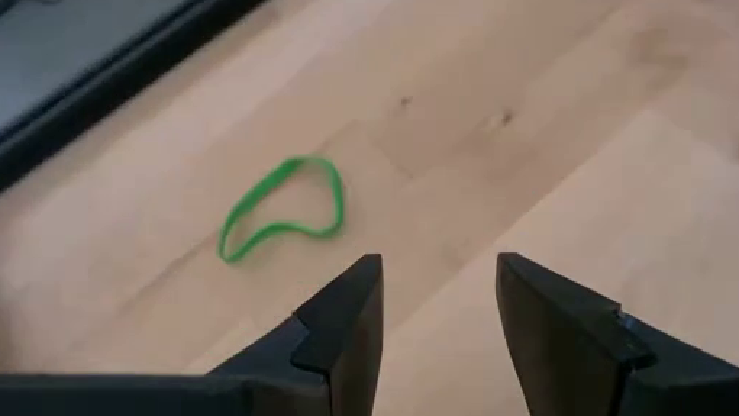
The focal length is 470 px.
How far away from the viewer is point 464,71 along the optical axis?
23.4cm

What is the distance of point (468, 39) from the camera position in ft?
0.792

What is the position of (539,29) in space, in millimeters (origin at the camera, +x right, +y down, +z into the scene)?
(87, -91, 233)

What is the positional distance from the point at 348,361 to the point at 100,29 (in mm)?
2060

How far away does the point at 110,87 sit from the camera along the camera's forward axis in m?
0.273

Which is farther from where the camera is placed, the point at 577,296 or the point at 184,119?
the point at 184,119

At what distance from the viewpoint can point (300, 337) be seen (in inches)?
2.65

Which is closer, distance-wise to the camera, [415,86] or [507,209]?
[507,209]

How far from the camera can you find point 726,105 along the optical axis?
19.4 cm

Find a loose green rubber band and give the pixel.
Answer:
[281, 206]

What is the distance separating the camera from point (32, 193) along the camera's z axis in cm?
26.8

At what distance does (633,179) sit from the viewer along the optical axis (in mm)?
191

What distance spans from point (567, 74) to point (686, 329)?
0.403 ft

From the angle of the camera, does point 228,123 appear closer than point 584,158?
No

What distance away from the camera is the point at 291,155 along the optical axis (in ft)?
0.779

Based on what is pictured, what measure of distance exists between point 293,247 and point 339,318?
0.146 m

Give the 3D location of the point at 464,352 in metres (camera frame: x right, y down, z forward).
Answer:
(0.037, 0.056, 0.180)

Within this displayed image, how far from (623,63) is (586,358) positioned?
0.197 metres
